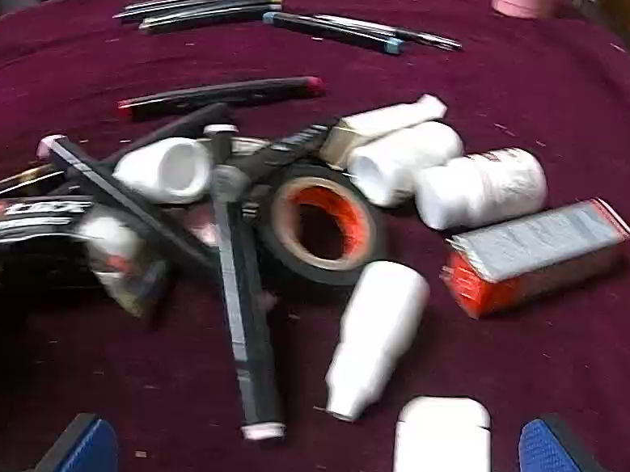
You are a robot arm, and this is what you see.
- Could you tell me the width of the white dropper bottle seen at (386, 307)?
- Probably around 2.7 centimeters.
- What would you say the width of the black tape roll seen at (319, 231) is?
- Looks like 6.4 centimeters.
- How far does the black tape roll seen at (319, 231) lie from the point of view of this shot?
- Approximately 25.3 centimeters.
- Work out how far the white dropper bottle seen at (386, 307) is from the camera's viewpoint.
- Estimated at 20.1 centimeters.
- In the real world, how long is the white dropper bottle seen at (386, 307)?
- Probably 6.9 centimeters.
